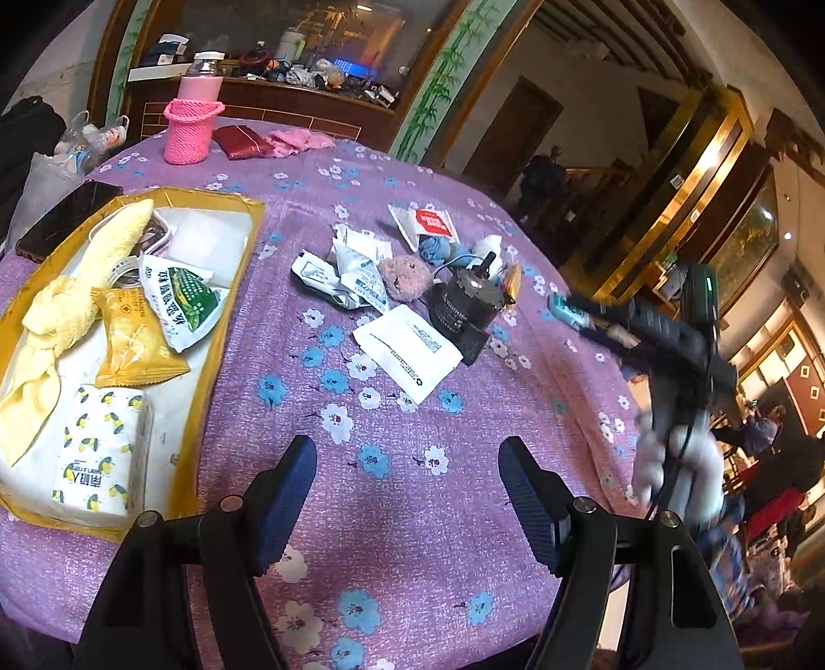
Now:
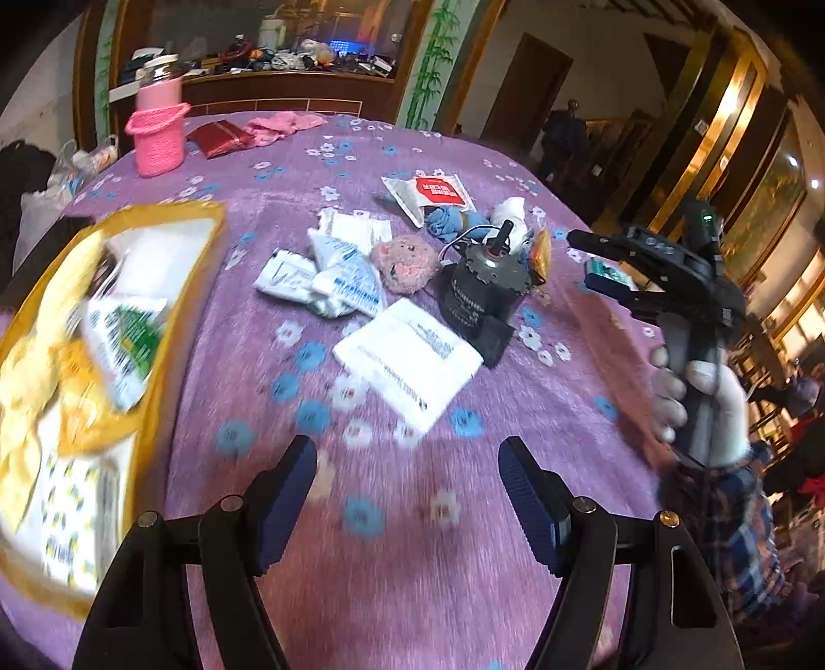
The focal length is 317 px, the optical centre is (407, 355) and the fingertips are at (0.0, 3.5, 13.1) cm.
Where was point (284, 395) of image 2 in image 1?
[311, 363]
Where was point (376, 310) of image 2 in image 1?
[384, 309]
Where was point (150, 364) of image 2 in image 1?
[201, 320]
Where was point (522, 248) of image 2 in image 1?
[498, 276]
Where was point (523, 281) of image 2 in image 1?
[499, 300]
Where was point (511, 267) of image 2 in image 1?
[490, 289]
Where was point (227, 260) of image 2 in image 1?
[258, 251]
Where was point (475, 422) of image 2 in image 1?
[457, 402]
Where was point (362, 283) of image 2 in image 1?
[375, 287]
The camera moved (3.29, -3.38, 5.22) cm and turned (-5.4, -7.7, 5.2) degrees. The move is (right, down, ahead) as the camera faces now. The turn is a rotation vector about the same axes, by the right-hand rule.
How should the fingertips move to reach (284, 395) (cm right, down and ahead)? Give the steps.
Match in image 1: (311, 363)
Lens distortion: small
Without the rotation = (311, 363) rotated by (5.4, 7.7, -5.2) degrees = (356, 340)
Disparity in x = 356 - 284 = 72 px
Pixels from centre = 356 - 407 = -51 px
Depth = (focal length × move right - pixels from centre × move ahead) / disparity = (317 × 3.29 - (-51) × 5.22) / 72 = (1042.93 - (-266.22)) / 72 = 1309.15 / 72 = 18.2 cm
Right of the camera ≈ -7.5 cm
Down from the camera ≈ 2.4 cm
From the fingertips = (right, down, depth) - fingertips = (-7.5, 2.4, 18.2) - (0.0, 3.5, 13.1) = (-7.5, -1.1, 5.1) cm
Would the fingertips close on that exact spot? no
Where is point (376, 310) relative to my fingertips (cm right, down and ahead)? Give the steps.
Match in image 1: (384, 309)
Lens distortion: small
Without the rotation = (384, 309) rotated by (5.4, 7.7, -5.2) degrees = (421, 278)
Disparity in x = 421 - 376 = 45 px
Pixels from centre = 421 - 407 = 14 px
Depth = (focal length × move right - pixels from centre × move ahead) / disparity = (317 × 3.29 - 14 × 5.22) / 45 = (1042.93 - 73.08) / 45 = 969.85 / 45 = 21.6 cm
Right of the camera = (x - centre x) × depth / focal length = (376 - 407) × 21.6 / 317 = -2.1 cm
Down from the camera = (y - centre y) × depth / focal length = (310 - 355) × 21.6 / 317 = -3.1 cm
From the fingertips = (right, down, depth) - fingertips = (-2.1, -3.1, 21.6) - (0.0, 3.5, 13.1) = (-2.1, -6.6, 8.5) cm
Would the fingertips close on that exact spot? no
